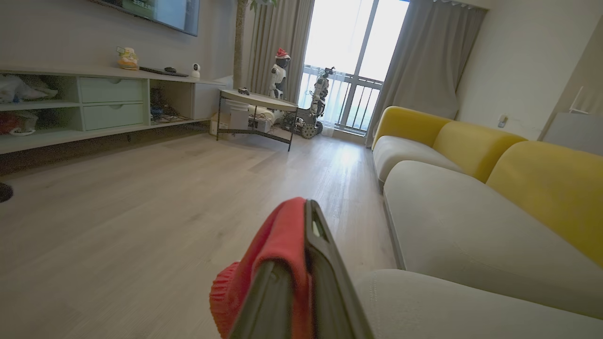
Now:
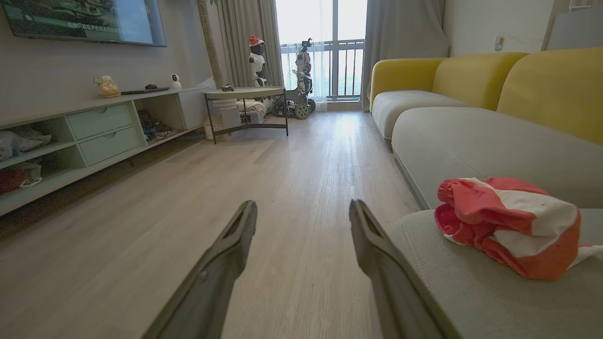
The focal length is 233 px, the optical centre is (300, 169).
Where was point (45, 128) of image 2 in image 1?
[54, 83]
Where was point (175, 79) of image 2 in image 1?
[196, 68]
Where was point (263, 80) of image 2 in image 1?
[279, 92]
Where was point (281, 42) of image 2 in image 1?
[306, 63]
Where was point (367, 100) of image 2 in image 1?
[371, 137]
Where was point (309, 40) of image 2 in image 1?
[332, 68]
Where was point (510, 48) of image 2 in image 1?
[511, 129]
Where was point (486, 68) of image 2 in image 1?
[486, 141]
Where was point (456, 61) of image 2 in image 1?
[460, 126]
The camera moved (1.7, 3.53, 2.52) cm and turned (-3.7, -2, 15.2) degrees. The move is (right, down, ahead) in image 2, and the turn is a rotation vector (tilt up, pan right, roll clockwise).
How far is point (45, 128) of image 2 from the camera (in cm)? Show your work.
Same point in image 1: (54, 83)
Lens distortion: too large to triangulate
Depth ~ 120.8 cm
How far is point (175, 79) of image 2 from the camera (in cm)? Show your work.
Same point in image 1: (196, 68)
Lens distortion: small
Corrected for the turn = (196, 68) rotated by (3.7, 2, -15.2) degrees = (178, 82)
Parallax in x = 178 - 175 = 3 px, too small to triangulate
Depth ~ 237.2 cm
